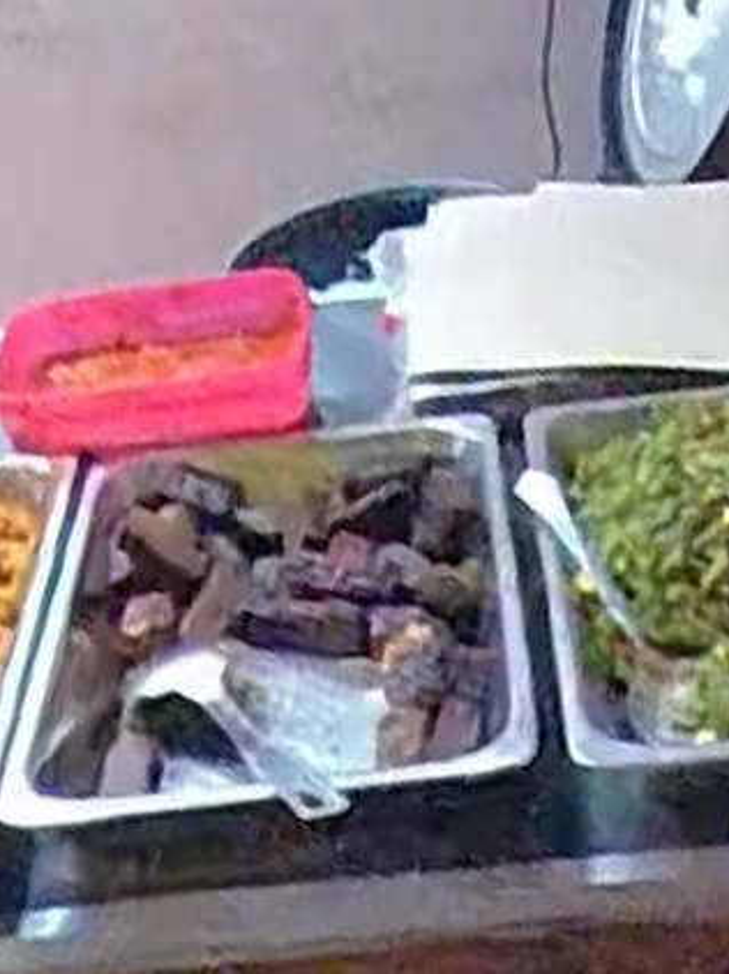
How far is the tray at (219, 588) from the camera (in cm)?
102.0
